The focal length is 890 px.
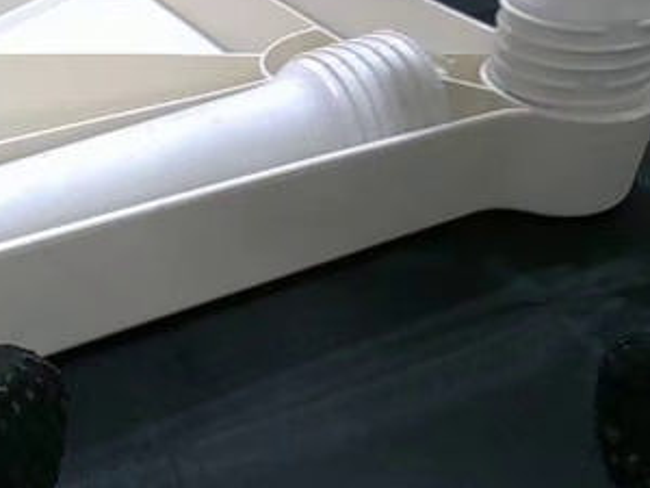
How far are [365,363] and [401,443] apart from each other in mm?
28

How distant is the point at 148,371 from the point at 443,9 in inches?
6.41

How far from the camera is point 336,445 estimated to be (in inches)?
7.83

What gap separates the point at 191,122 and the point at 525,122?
3.68 inches

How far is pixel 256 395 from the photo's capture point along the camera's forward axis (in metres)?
0.211

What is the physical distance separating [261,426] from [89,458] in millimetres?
39

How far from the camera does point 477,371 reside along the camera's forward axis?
0.222 metres

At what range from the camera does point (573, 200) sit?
27.2cm

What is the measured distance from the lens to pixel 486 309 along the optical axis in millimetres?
243

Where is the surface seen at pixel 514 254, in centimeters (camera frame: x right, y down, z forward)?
(5.6, 0.4, 26.5)

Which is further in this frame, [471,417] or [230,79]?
[230,79]

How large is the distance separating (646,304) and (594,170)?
0.043m

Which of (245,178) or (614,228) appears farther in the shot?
(614,228)

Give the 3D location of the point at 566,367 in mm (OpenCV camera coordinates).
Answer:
(61, 32, 227)

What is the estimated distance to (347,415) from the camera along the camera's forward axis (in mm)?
207

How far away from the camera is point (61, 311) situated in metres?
0.208

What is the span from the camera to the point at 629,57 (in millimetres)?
249

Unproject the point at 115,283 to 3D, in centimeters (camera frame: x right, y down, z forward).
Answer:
(-5.0, 1.0, 21.1)

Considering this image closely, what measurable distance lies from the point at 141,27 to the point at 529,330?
0.232 m

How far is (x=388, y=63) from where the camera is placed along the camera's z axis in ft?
0.822
